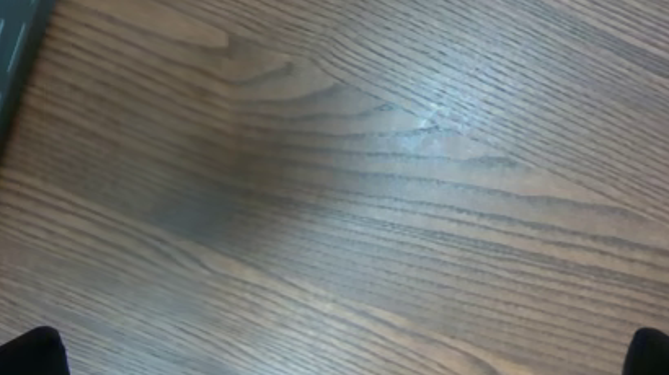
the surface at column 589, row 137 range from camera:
12.7in
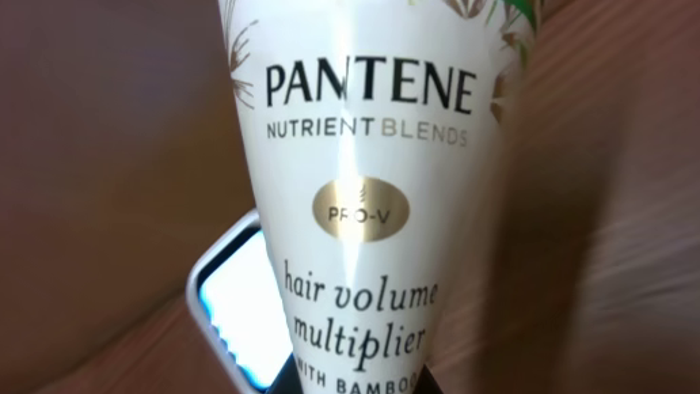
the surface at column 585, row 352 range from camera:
8.6in
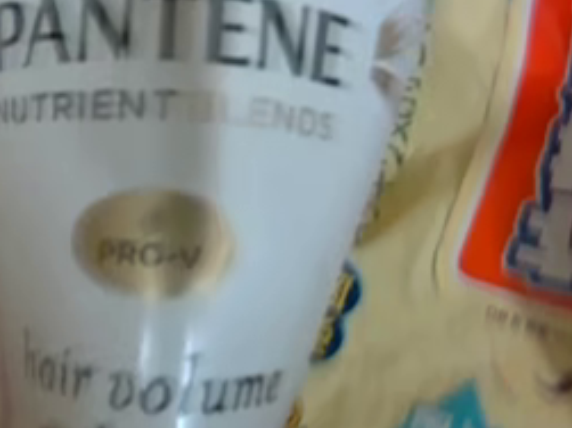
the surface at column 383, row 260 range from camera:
6.1in
